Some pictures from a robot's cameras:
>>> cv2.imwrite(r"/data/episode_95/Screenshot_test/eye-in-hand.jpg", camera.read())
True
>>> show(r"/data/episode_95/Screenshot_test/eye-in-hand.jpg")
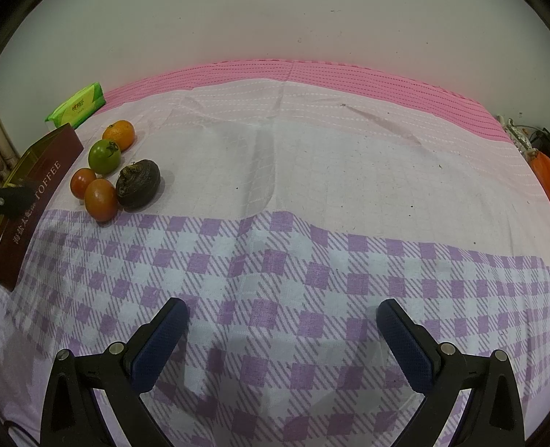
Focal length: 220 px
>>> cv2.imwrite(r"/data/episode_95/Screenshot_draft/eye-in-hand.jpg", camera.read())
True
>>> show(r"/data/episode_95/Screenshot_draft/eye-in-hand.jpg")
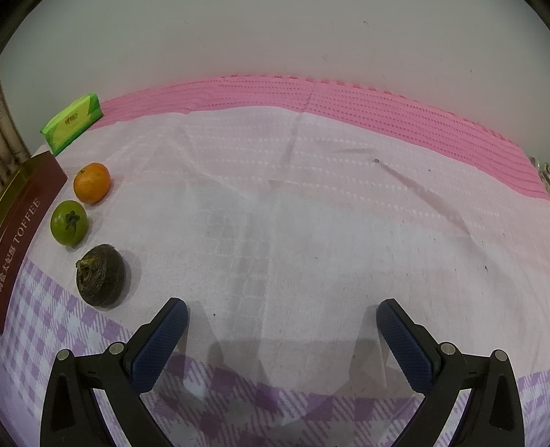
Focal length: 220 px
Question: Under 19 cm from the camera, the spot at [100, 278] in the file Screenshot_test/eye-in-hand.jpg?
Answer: yes

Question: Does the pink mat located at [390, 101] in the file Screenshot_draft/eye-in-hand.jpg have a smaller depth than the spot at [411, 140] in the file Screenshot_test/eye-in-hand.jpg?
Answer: no

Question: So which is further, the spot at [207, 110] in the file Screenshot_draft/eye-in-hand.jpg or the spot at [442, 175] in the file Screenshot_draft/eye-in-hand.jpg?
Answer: the spot at [207, 110] in the file Screenshot_draft/eye-in-hand.jpg

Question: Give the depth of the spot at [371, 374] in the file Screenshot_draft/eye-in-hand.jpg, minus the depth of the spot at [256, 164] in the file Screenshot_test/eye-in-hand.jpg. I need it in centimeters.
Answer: -8.6 cm

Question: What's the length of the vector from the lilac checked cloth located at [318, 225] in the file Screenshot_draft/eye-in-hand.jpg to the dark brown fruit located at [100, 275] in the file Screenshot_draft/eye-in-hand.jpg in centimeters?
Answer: approx. 13.8 cm

